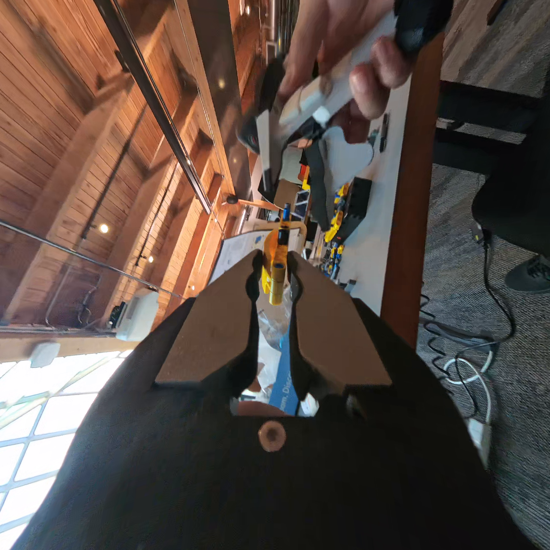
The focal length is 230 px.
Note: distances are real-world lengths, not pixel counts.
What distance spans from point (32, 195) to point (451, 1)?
3472 mm

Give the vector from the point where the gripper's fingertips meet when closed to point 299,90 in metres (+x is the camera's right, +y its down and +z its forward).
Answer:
(0.018, -0.122, 0.020)

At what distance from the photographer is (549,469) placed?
0.585m

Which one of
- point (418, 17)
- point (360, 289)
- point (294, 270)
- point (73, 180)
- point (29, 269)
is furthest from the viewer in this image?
point (73, 180)

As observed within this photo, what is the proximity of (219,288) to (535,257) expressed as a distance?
0.907 meters

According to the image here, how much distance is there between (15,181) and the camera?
2.207 metres

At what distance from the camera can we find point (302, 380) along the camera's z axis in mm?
73

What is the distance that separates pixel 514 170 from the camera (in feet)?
0.941

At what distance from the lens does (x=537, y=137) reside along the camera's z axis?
0.243m

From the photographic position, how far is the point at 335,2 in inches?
6.57

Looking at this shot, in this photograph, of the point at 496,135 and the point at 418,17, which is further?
the point at 496,135

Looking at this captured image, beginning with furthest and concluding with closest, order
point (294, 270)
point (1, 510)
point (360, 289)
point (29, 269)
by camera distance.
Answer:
point (1, 510)
point (29, 269)
point (360, 289)
point (294, 270)

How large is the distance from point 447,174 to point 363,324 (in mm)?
1633

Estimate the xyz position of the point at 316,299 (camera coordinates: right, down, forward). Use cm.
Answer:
(1.7, 1.0, 9.4)

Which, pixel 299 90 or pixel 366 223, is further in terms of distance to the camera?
pixel 366 223

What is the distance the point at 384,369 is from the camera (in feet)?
0.222

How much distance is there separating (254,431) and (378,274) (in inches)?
7.71

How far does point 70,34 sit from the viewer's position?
92.86 inches

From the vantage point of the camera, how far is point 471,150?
0.671 meters

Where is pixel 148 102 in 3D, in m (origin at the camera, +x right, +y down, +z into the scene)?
(-1.724, -2.351, 3.153)

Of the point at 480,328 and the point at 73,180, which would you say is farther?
the point at 73,180

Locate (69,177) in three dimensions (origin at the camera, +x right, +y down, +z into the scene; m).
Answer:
(-2.222, -1.056, 2.498)

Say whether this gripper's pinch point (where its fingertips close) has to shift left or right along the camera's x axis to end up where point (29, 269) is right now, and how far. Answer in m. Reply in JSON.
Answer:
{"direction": "left", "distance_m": 2.393}

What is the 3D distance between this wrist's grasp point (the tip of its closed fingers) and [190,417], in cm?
10.9

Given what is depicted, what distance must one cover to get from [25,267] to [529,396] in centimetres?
355.2

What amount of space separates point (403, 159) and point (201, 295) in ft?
0.792

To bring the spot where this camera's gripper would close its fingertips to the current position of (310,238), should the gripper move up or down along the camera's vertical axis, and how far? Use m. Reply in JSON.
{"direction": "up", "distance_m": 0.341}
